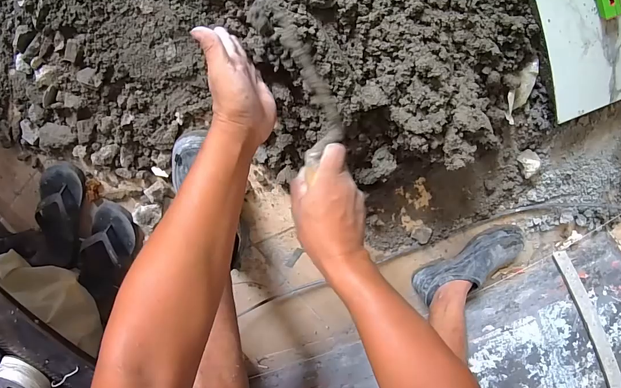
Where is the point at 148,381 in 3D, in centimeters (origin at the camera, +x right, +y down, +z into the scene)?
(-11.7, 13.1, 20.8)

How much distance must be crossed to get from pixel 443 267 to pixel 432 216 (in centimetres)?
12.3

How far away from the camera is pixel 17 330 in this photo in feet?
0.94

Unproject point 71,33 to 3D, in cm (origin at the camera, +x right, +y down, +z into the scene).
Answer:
(-35.9, -26.3, 41.2)

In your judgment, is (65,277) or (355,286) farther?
(65,277)

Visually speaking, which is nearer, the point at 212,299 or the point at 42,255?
the point at 212,299

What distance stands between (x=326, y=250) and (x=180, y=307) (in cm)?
16.6

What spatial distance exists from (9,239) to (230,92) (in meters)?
0.76

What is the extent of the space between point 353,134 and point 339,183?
0.450 feet

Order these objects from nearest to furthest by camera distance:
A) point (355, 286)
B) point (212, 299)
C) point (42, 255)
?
point (212, 299) < point (355, 286) < point (42, 255)

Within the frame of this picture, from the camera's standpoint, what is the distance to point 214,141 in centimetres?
31.0

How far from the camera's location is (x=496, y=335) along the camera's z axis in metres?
0.71

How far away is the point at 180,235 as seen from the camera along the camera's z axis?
269mm

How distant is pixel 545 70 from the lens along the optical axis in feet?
1.46

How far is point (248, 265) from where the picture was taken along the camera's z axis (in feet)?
2.43

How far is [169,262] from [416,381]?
245 mm

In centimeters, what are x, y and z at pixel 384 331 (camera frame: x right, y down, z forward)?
(7.3, 13.3, 32.1)

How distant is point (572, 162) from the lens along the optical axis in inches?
22.70

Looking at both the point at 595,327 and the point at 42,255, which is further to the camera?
the point at 42,255

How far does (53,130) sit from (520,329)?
1057mm

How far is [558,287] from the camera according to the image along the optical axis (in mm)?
683

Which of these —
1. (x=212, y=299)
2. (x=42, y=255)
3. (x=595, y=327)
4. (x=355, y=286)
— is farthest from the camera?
(x=42, y=255)

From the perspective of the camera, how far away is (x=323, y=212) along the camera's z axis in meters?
0.36
